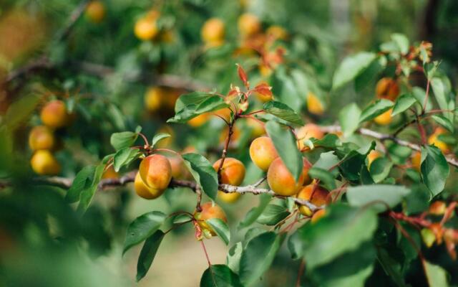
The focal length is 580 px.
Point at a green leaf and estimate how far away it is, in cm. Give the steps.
Pixel: (336, 234)
Opposite edges: (303, 252), (373, 212)
Size in the image = sqrt((373 - 303)**2 + (252 - 212)**2) = 81 px
Actual size ~ 7.0 cm
Depth = focal length * actual size / size in the image = 580 * 7.0 / 81 = 50.1 cm
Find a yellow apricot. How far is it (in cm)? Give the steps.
Pixel: (283, 179)
Opposite edges: (270, 163), (295, 193)
Size in the image = sqrt((295 - 270)**2 + (193 - 163)**2) = 39 px
Actual size ~ 4.3 cm
Depth = focal length * actual size / size in the image = 580 * 4.3 / 39 = 63.9 cm
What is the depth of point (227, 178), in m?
0.732
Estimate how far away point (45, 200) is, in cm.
50.9
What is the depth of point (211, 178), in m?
0.680
